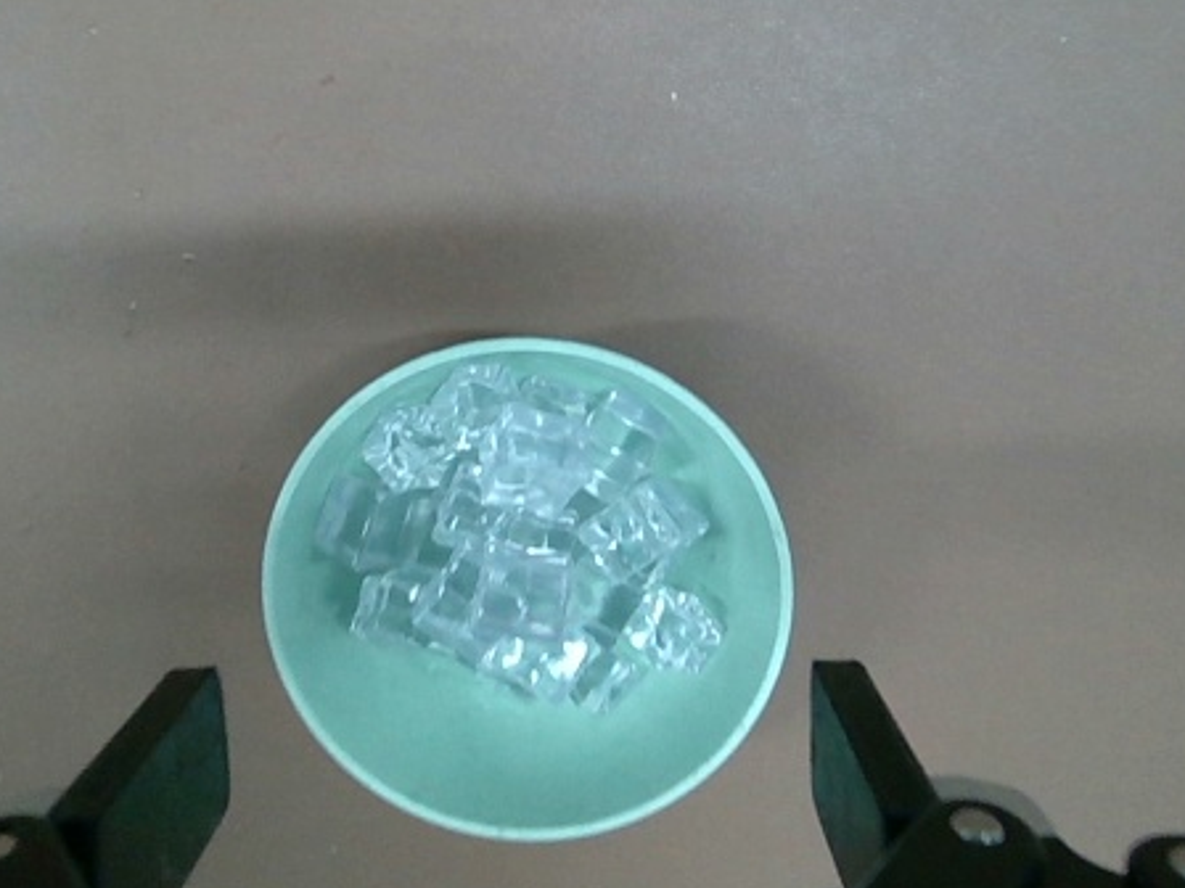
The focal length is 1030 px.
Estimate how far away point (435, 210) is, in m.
0.298
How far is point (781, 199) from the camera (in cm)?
29.5
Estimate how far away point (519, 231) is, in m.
0.298
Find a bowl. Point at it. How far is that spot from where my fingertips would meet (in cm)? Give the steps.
Where the fingertips would meet: pixel (517, 685), depth ≈ 16.4 cm
Bowl: pixel (482, 759), depth ≈ 28.7 cm
Forward = object depth − fingertip depth = 28.7 − 16.4 = 12.3 cm
Right of the fingertips ≈ -1.8 cm
Down from the fingertips ≈ 6.6 cm
Distance = √(forward² + right² + down²) = √(12.3² + (-1.8)² + 6.6²) = 14.1 cm
